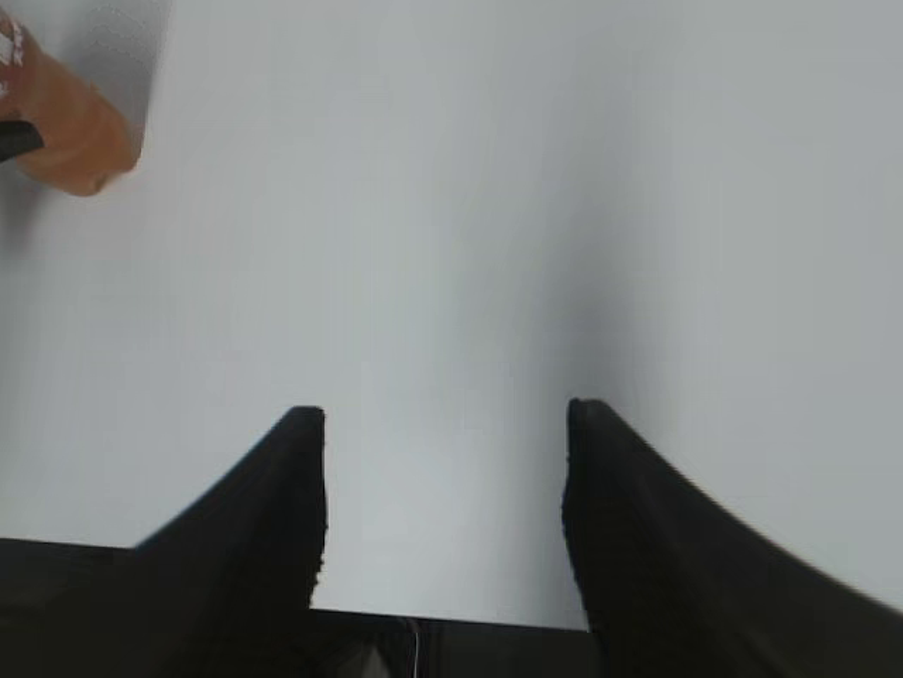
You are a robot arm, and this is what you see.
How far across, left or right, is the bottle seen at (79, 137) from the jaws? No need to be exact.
left: 19 centimeters
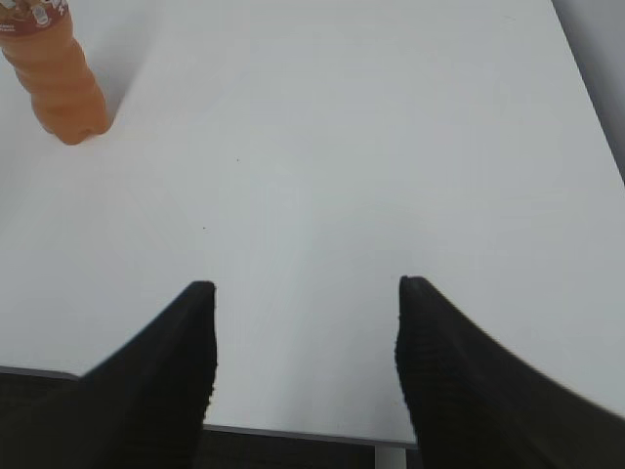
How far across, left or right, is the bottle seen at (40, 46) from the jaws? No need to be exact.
left: 20 centimeters
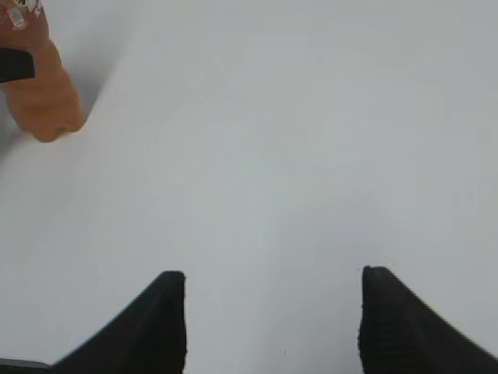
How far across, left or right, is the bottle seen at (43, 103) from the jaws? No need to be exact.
left: 20 centimeters
